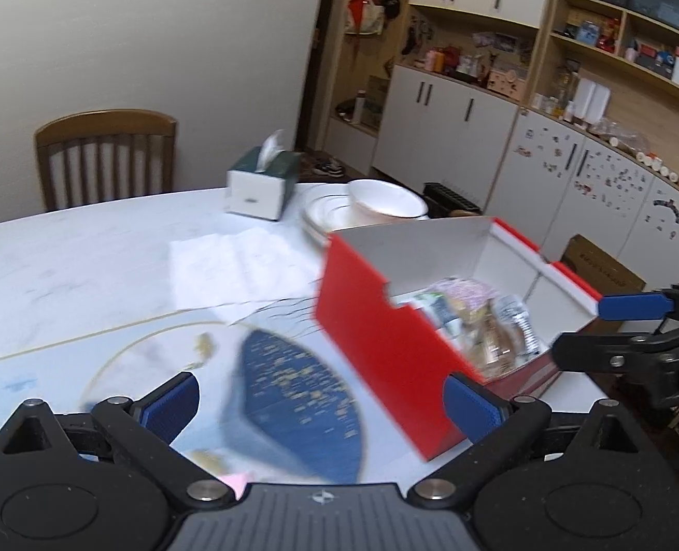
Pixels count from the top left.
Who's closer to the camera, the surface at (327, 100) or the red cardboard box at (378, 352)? Between the surface at (327, 100) and the red cardboard box at (378, 352), the one that comes first in depth is the red cardboard box at (378, 352).
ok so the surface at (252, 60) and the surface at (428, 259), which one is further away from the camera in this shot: Of the two, the surface at (252, 60) and the surface at (428, 259), the farther is the surface at (252, 60).
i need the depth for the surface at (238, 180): In camera coordinates, the surface at (238, 180) has a depth of 0.56 metres.
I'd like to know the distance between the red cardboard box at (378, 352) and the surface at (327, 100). The Euclidean distance from the red cardboard box at (378, 352) to the surface at (327, 100) measures 3.07 metres.
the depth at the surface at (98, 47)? From the lens, the surface at (98, 47) is about 0.81 metres away.
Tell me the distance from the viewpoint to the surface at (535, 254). The distance between the lens and the surface at (535, 254) is 0.47 metres.
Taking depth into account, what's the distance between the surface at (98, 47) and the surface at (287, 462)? Taking depth into account, the surface at (98, 47) and the surface at (287, 462) are 1.16 metres apart.
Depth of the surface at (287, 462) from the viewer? The depth at the surface at (287, 462) is 0.28 metres.
